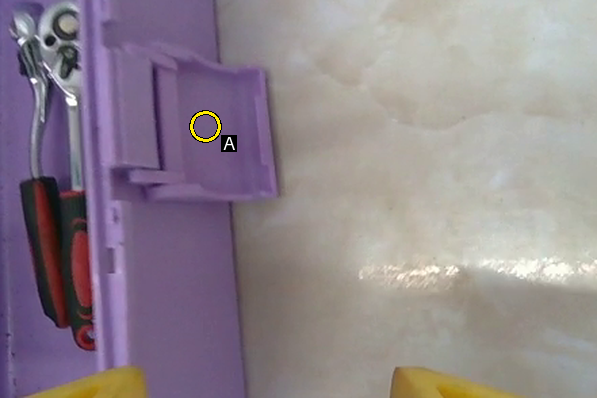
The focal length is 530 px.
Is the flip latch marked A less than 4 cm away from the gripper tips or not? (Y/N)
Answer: N
